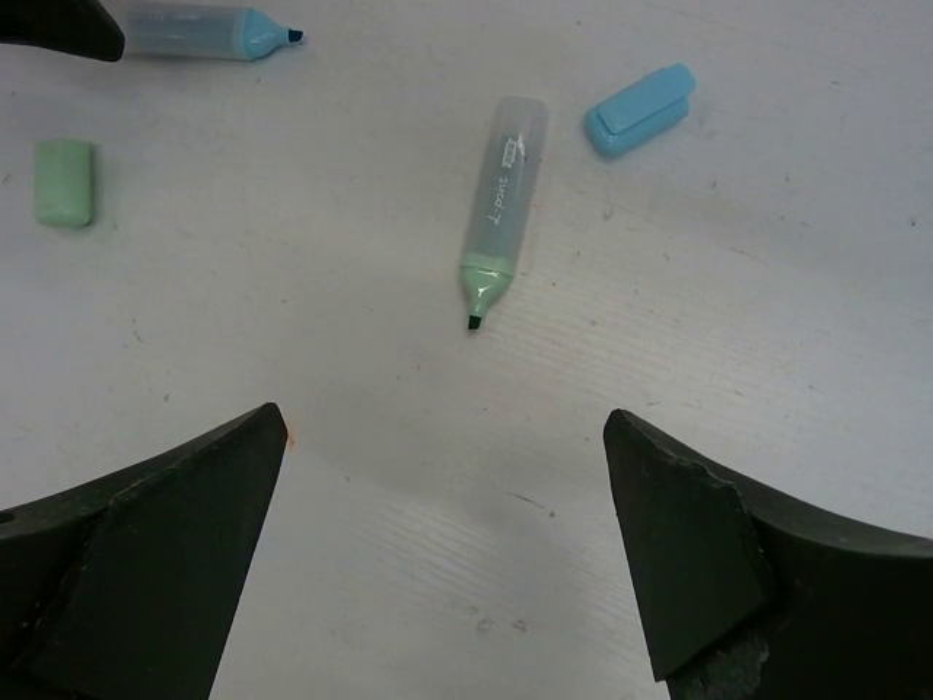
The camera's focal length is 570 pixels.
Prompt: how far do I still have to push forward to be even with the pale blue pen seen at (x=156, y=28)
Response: about 210 mm

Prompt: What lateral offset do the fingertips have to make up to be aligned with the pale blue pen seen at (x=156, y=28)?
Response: 143 mm to the left

